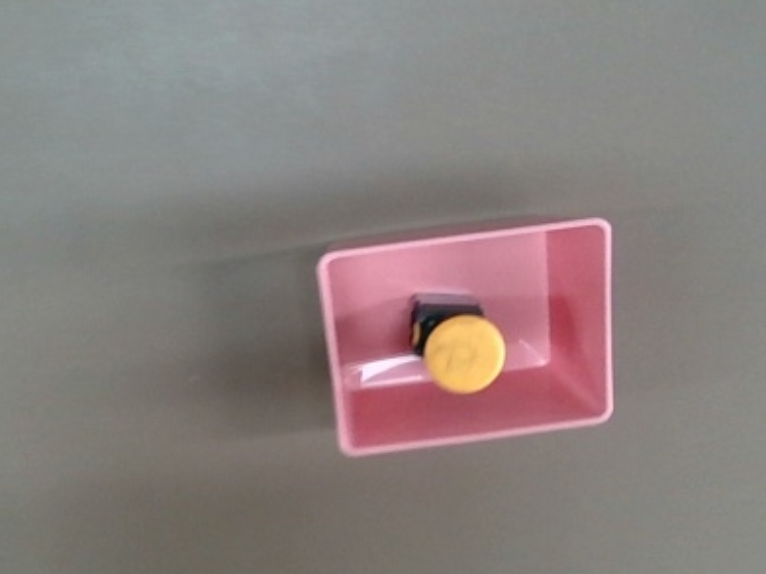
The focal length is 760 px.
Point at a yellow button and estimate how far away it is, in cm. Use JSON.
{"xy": [467, 351], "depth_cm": 37.1}
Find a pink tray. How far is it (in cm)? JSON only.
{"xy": [541, 279], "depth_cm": 44.6}
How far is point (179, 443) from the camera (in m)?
0.466
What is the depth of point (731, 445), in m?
0.479
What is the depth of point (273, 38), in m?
0.405
